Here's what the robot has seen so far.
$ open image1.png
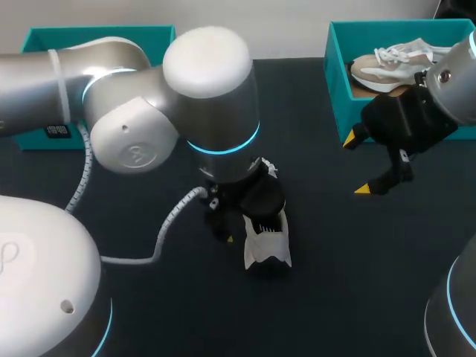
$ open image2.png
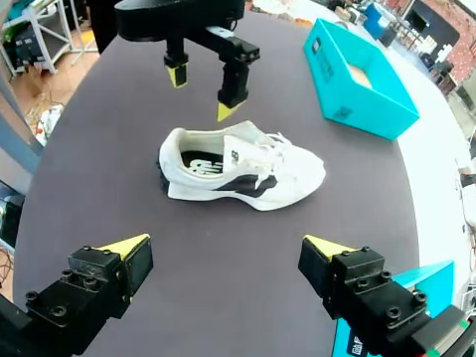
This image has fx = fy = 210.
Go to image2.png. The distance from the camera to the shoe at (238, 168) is 0.276 m.
